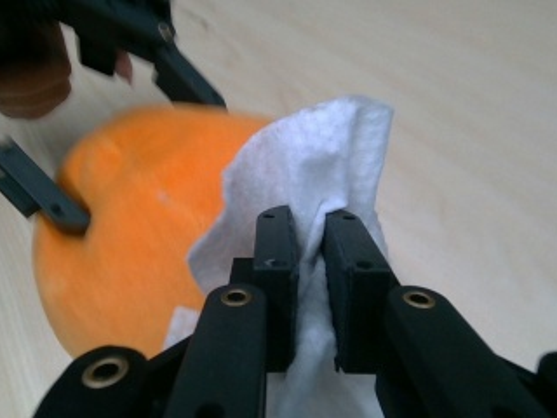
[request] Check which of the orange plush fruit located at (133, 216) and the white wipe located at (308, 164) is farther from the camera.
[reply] the orange plush fruit
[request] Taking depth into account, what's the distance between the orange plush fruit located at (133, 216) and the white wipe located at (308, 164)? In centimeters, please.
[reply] roughly 6.6 centimeters
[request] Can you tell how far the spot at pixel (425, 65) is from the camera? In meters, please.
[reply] roughly 0.299 meters
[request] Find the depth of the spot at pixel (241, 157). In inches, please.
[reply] roughly 4.2 inches
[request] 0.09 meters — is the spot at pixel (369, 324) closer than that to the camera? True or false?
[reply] true
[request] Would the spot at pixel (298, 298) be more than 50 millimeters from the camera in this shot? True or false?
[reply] true
